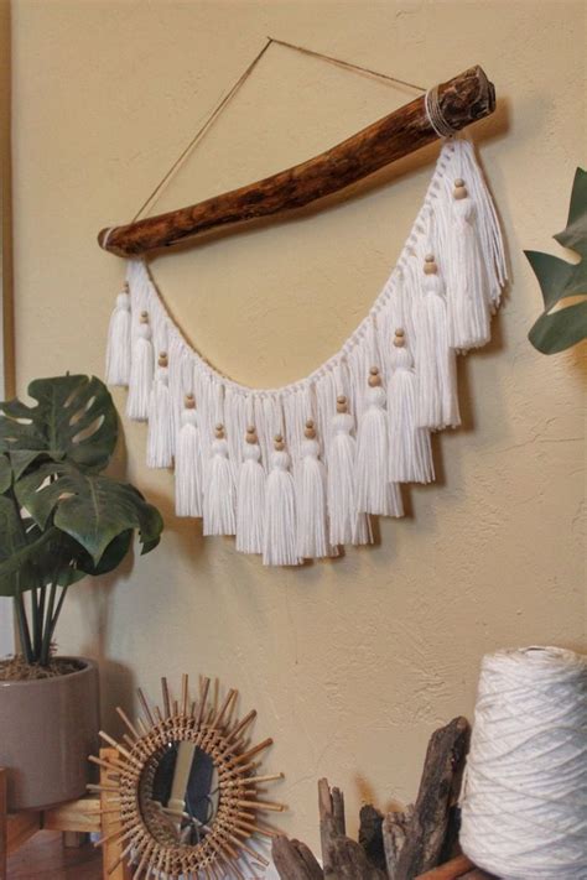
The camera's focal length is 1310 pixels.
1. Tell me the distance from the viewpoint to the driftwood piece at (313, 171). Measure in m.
1.546
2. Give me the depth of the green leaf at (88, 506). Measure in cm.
154.9
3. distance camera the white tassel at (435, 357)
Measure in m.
1.453
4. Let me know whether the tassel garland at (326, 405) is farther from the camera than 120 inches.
Nope
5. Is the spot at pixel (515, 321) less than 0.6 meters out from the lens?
Nope
